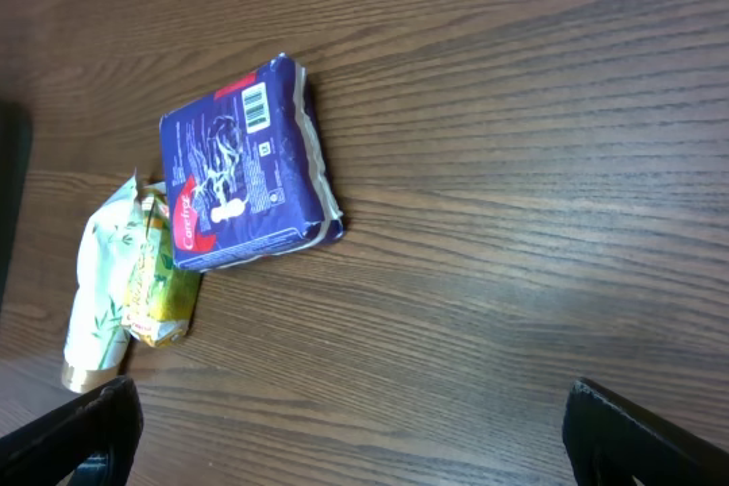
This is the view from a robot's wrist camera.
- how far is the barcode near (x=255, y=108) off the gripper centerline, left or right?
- From here, 6.5 cm left.
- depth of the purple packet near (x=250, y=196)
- Its depth is about 29.5 cm.
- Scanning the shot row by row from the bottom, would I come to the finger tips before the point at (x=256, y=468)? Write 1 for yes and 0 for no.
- 0.
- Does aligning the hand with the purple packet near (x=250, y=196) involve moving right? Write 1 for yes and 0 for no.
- 0
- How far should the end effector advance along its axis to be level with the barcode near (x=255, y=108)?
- Around 23.5 cm to go.
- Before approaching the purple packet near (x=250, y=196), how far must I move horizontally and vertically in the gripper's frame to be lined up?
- Move 6.8 cm left and 2.4 cm down.
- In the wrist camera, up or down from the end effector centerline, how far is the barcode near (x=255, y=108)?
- Shift 3.0 cm up to line up.
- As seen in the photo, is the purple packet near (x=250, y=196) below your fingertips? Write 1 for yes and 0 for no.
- 0.
